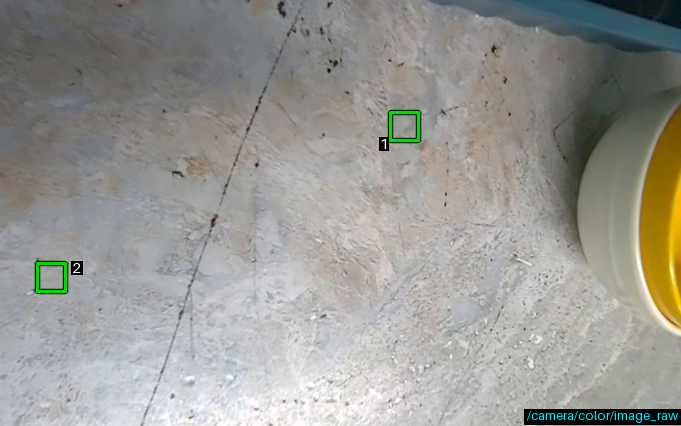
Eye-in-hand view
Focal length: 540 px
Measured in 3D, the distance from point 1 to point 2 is 0.136 meters.
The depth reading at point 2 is 0.193 meters.
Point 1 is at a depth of 0.234 meters.
